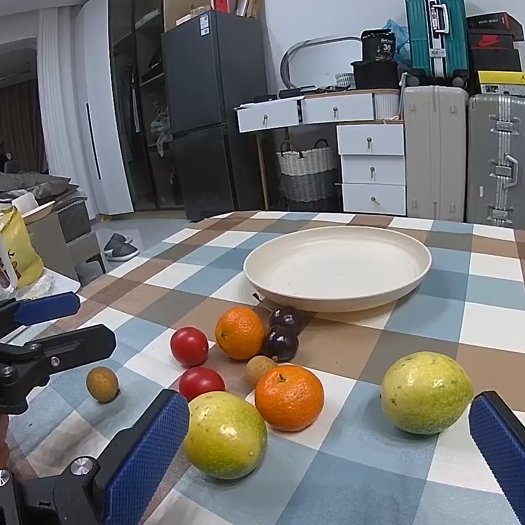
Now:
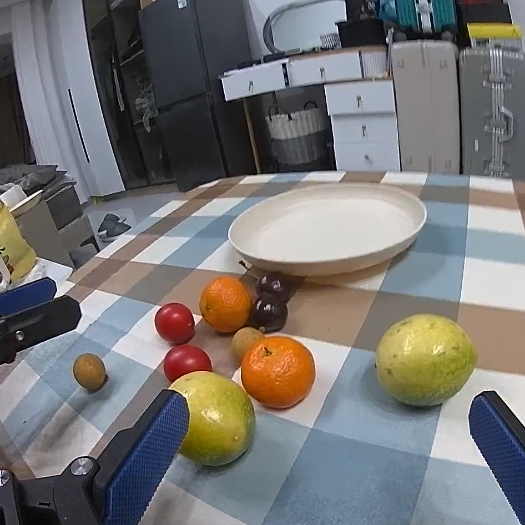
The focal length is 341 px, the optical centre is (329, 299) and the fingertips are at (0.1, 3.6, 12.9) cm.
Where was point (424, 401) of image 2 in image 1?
[424, 430]
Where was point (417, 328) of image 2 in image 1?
[420, 364]
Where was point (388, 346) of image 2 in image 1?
[393, 379]
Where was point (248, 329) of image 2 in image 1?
[262, 358]
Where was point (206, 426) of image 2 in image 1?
[224, 441]
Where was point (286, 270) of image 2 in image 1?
[297, 305]
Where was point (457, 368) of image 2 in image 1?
[455, 400]
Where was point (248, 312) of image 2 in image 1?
[262, 342]
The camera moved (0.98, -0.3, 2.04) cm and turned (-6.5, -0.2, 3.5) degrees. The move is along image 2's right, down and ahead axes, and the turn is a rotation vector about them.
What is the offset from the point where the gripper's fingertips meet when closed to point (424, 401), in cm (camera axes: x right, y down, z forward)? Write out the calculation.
Same point in image 1: (424, 430)
Lens distortion: too large to triangulate
Depth ≈ 17.6 cm
Right of the camera ≈ 5.2 cm
Down from the camera ≈ 5.6 cm
From the fingertips = (right, down, depth) - fingertips = (5.2, 5.6, 17.6) - (0.1, 3.6, 12.9) = (5.1, 2.0, 4.7) cm
Would the fingertips close on that exact spot? no
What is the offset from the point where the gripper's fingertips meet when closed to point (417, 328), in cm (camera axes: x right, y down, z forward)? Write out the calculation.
Same point in image 1: (420, 364)
Lens distortion: too large to triangulate
Depth ≈ 18.0 cm
Right of the camera = (x - centre x) * depth / focal length = (417 - 329) * 18.0 / 341 = 4.6 cm
Down from the camera = (y - centre y) * depth / focal length = (328 - 299) * 18.0 / 341 = 1.5 cm
From the fingertips = (right, down, depth) - fingertips = (4.6, 1.5, 18.0) - (0.1, 3.6, 12.9) = (4.5, -2.1, 5.1) cm
Would the fingertips close on that exact spot? no
